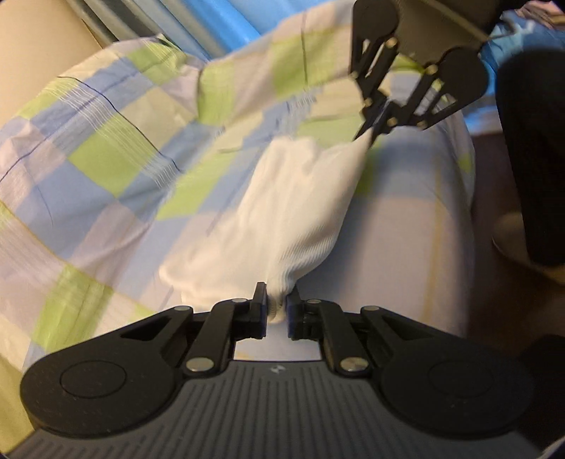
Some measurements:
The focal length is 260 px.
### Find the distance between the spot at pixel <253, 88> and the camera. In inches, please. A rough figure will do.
22 inches

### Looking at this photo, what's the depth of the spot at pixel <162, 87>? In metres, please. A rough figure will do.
0.59 metres

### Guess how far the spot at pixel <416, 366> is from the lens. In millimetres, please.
54 millimetres

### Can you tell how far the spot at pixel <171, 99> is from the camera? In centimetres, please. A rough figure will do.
61 centimetres

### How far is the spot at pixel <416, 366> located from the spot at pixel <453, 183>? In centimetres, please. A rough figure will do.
25 centimetres

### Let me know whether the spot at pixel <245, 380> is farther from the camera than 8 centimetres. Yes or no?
no

